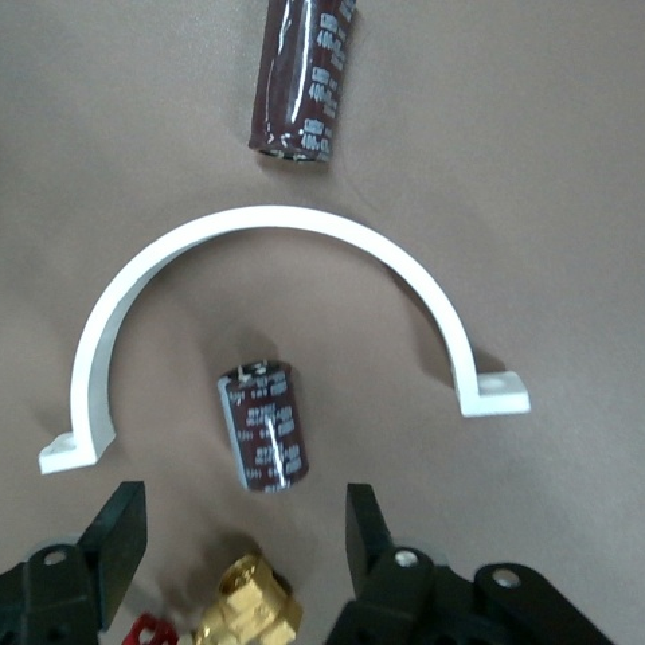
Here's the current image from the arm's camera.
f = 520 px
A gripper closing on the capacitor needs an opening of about 28 mm.
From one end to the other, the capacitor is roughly 52 mm.
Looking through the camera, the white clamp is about 189 mm away.
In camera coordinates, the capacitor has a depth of 202 mm.
